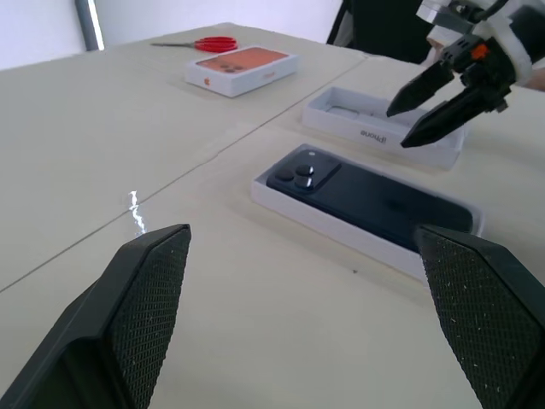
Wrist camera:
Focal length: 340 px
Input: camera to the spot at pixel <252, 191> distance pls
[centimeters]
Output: Around 28.6 cm
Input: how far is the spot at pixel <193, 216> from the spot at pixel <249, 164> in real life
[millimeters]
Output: Around 93 mm
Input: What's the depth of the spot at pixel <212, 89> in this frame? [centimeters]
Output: Around 47.9 cm
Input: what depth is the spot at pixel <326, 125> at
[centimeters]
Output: Around 39.7 cm
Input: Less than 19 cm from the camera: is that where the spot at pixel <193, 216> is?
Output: No
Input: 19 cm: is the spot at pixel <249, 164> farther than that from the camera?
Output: Yes
